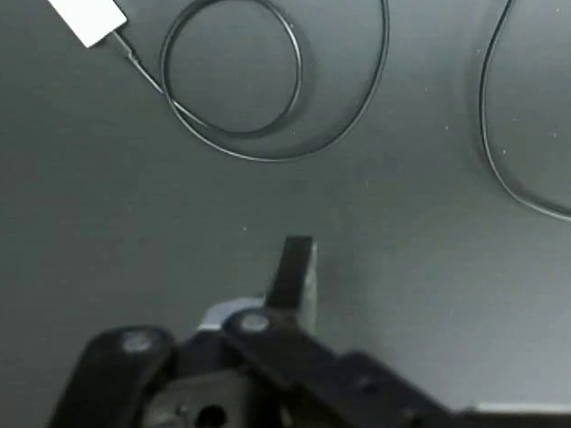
Question: Not the pixel distance, the real one: how far is the point at (85, 201) from the point at (91, 273)?
Answer: 8.2 centimeters

Question: Estimate the distance between the camera and the point at (91, 273).
Answer: 70.1 centimeters

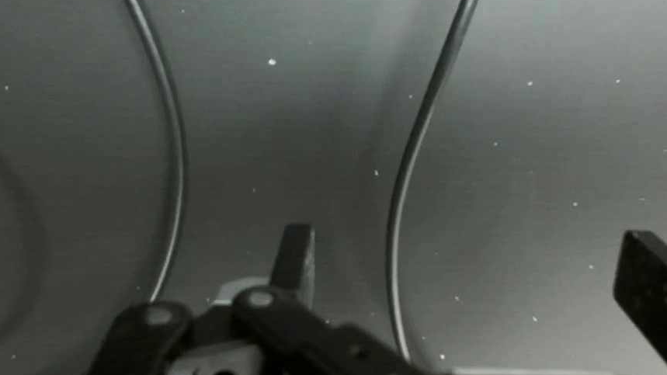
Question: Not the pixel distance, the real one: how far is the point at (303, 285) from the point at (622, 222)?
Answer: 16.8 centimeters

Question: Estimate the distance between the camera and the point at (622, 222).
Answer: 23.9 centimeters

